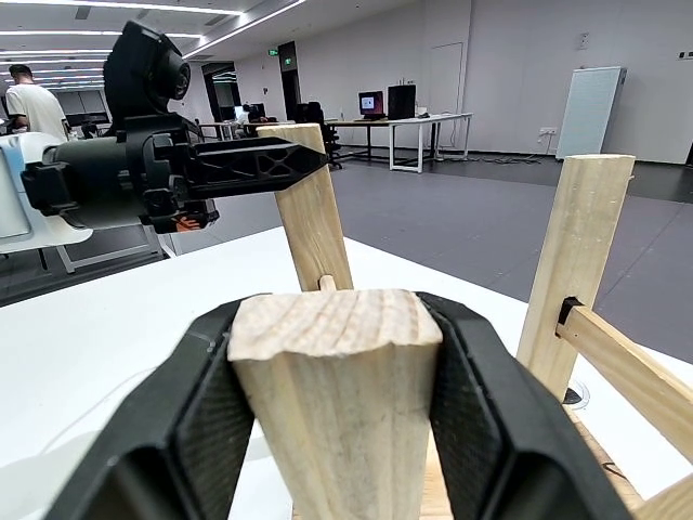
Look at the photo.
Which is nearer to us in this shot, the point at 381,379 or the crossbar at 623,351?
The point at 381,379

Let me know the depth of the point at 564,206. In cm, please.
About 17.6 cm

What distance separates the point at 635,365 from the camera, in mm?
About 156 mm

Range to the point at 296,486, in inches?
About 3.5 in

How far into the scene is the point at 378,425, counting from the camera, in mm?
About 76 mm

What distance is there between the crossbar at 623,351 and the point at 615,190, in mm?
About 82 mm

